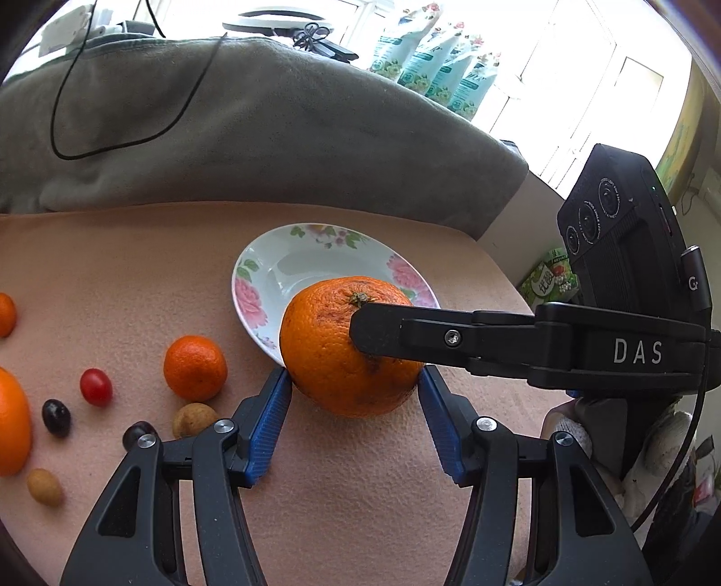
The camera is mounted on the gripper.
Q1. depth check: the spot at pixel [323, 138] beyond the spot at pixel [321, 190]?
1. Yes
2. No
A1. 2

Q2. depth check: the spot at pixel [167, 122] beyond the spot at pixel [342, 384]?
1. Yes
2. No
A2. 1

Q3. depth check: the spot at pixel [333, 200] beyond the spot at pixel [333, 365]?
1. Yes
2. No
A3. 1

Q4. Could you tell me how far apart the spot at pixel [333, 365] and the spot at pixel [167, 122] really are?
1. 10.2 inches
2. 16.6 inches
A4. 1

